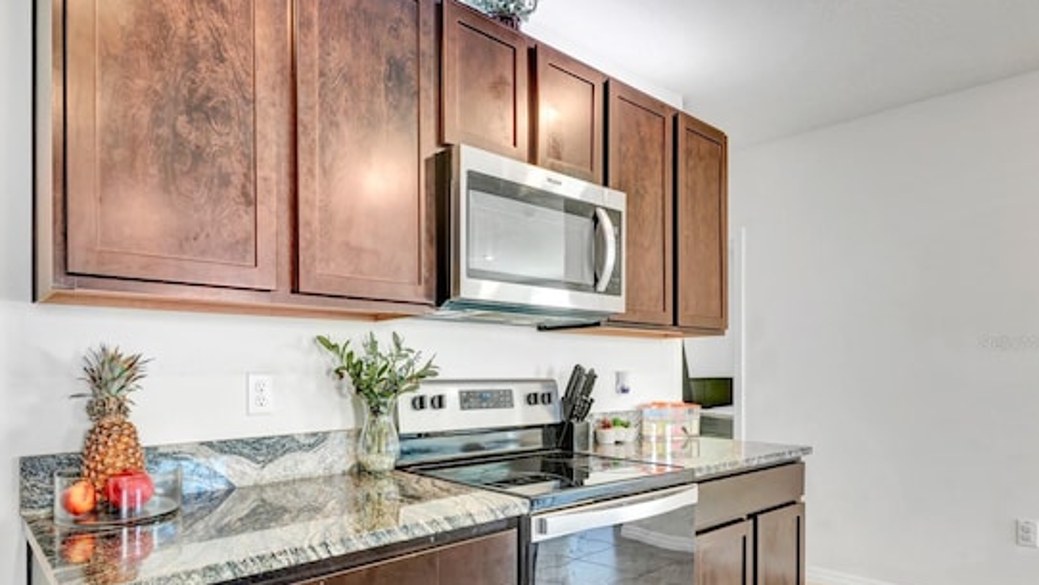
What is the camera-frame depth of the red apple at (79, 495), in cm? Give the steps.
Edge pixels: (79, 479), (79, 516)
Physical size across the view: about 7.5 cm
Apparent size = 516 - 479 = 37 px
Focal length: about 660 px
Distance from the camera = focal length * physical size / apparent size = 660 * 7.5 / 37 = 133.8 cm
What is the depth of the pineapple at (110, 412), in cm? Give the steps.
Edge pixels: (106, 344), (102, 499)
Physical size across the view: about 34.5 cm
Apparent size = sqrt((106 - 102)^2 + (499 - 344)^2) = 155 px
Distance from the camera = focal length * physical size / apparent size = 660 * 34.5 / 155 = 146.9 cm
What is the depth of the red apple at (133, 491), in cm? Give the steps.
Edge pixels: (105, 491), (154, 491)
Physical size across the view: about 10.1 cm
Apparent size = 154 - 105 = 49 px
Distance from the camera = focal length * physical size / apparent size = 660 * 10.1 / 49 = 136.0 cm
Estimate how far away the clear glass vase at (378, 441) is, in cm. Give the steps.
Edge pixels: (369, 406), (374, 473)
Physical size across the view: about 19.8 cm
Apparent size = sqrt((374 - 369)^2 + (473 - 406)^2) = 67 px
Distance from the camera = focal length * physical size / apparent size = 660 * 19.8 / 67 = 195.0 cm
